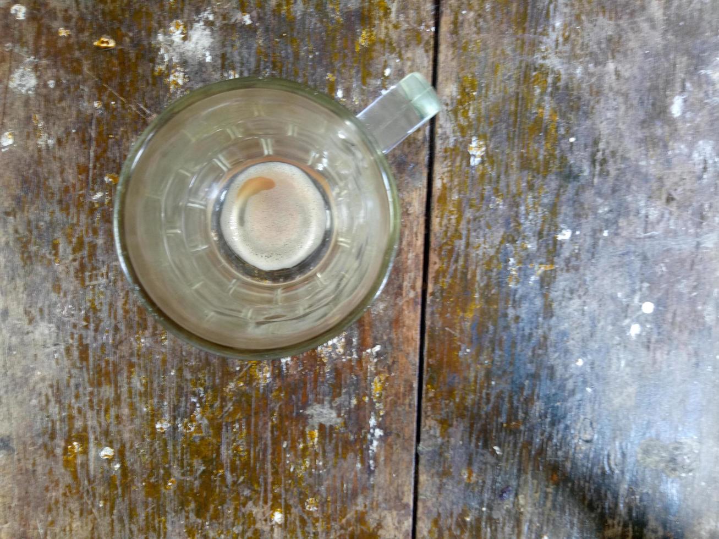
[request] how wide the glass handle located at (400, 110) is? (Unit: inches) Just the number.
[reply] 0.6
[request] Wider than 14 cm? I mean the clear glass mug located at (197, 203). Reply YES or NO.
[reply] NO
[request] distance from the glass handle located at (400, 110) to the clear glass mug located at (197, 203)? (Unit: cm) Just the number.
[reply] 7.4
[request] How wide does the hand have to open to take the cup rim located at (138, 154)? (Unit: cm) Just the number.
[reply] 8.3
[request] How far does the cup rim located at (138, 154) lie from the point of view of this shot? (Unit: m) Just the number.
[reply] 0.200
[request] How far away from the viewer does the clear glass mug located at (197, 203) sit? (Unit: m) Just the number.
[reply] 0.231
